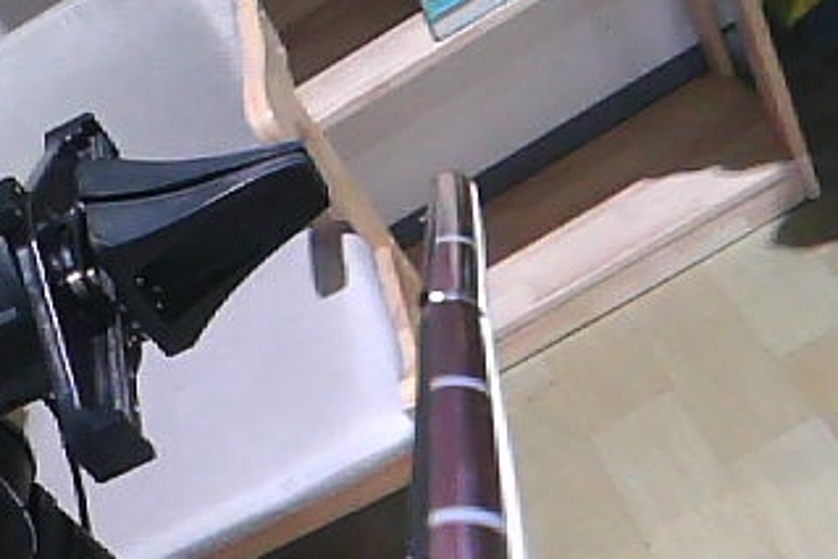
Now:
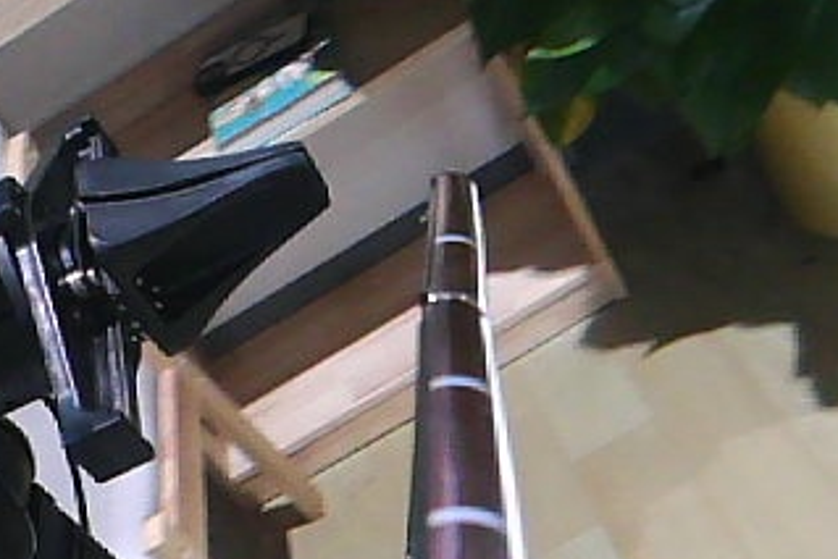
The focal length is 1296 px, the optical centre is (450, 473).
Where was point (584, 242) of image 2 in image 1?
[783, 136]
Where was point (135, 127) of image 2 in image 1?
[325, 9]
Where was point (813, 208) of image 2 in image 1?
out of view
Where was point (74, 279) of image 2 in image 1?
moved
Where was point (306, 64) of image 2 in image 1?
out of view
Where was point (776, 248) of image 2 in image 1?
out of view
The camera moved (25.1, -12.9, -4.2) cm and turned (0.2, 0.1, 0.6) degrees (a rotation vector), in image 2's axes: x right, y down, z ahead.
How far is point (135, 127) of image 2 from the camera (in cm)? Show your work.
Same point in image 1: (325, 9)
Lens distortion: small
Corrected for the turn = (325, 9) rotated by (-0.2, -0.1, -0.6) degrees = (318, 15)
Shift in x = 318 - 135 = 183 px
Pixels from centre = 318 - 450 = -132 px
Depth = (focal length · move right - pixels from centre · move ahead) / shift = (1296 · 25.1 - (-132) · (-4.2)) / 183 = (32529.6 - 554.4) / 183 = 31975.2 / 183 = 174.7 cm
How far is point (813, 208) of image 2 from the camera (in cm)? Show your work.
Same point in image 1: out of view, so can't triangulate
Depth ≈ 169.3 cm
